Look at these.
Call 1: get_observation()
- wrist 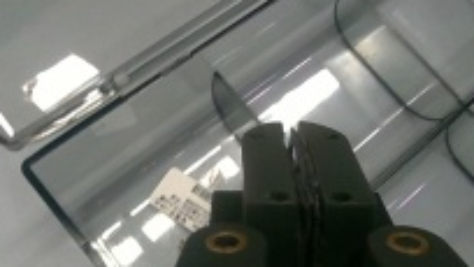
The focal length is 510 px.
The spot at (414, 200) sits 176 millimetres from the camera.
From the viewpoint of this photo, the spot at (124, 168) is 166 millimetres away.
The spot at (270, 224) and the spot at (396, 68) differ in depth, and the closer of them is the spot at (270, 224).
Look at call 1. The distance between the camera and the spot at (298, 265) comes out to 87 millimetres.
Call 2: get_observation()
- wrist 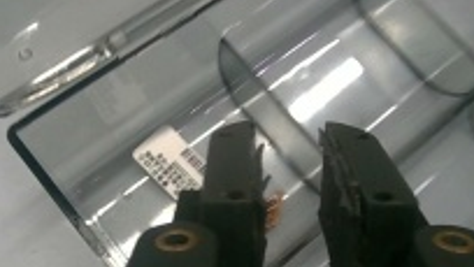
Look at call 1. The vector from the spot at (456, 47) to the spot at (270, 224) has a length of 152 millimetres.
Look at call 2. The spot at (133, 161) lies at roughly 154 millimetres from the camera.
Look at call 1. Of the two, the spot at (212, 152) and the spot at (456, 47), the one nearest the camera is the spot at (212, 152).
